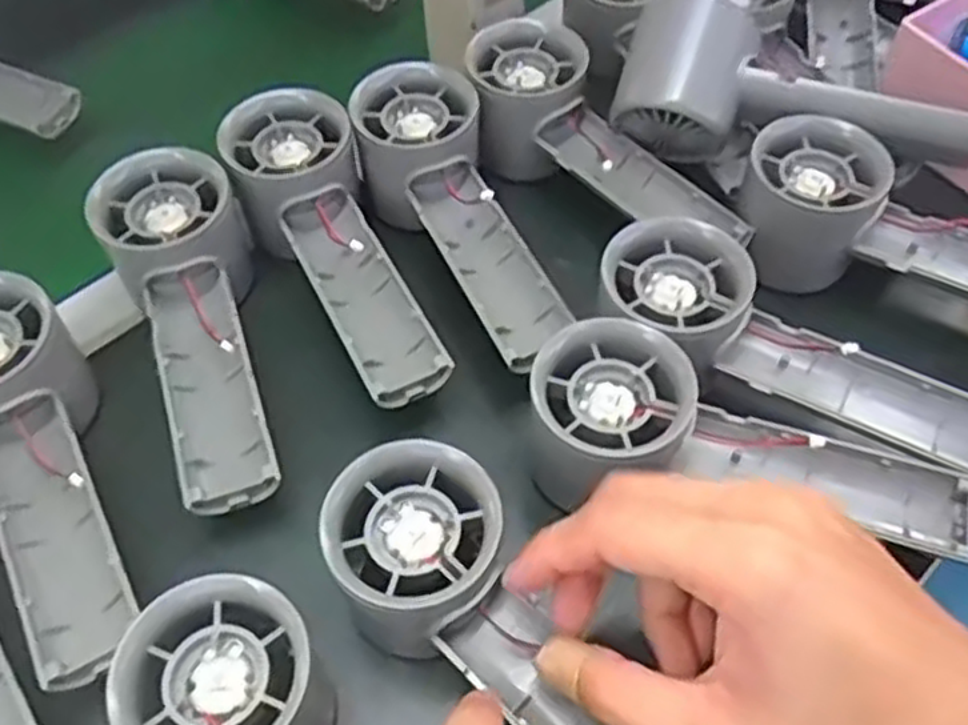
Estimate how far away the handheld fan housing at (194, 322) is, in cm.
35.6
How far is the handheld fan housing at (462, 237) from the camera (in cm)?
39.0
